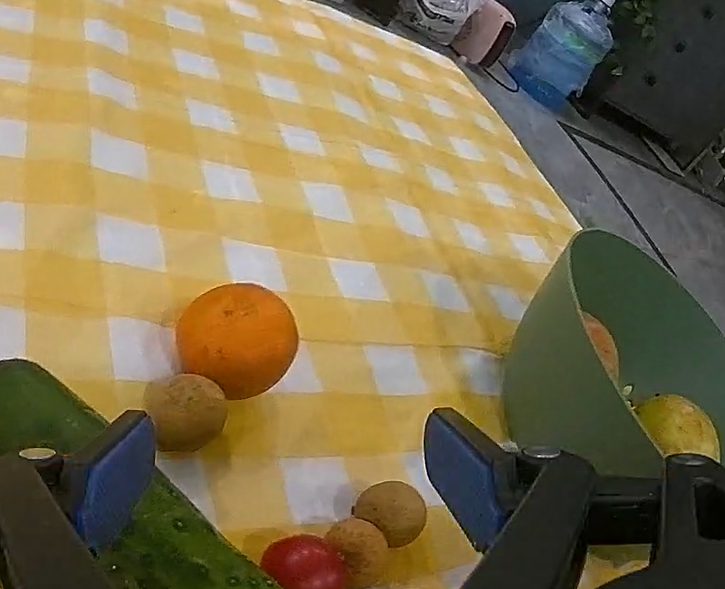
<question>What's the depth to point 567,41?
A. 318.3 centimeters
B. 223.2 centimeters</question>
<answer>B. 223.2 centimeters</answer>
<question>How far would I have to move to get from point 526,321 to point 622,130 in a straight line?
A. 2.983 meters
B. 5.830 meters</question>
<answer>A. 2.983 meters</answer>
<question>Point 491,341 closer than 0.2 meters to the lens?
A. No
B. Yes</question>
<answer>A. No</answer>
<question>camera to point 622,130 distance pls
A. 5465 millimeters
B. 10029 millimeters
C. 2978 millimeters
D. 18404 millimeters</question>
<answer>C. 2978 millimeters</answer>
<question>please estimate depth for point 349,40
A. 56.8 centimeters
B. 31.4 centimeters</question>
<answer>A. 56.8 centimeters</answer>
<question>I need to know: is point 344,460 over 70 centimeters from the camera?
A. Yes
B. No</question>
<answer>B. No</answer>
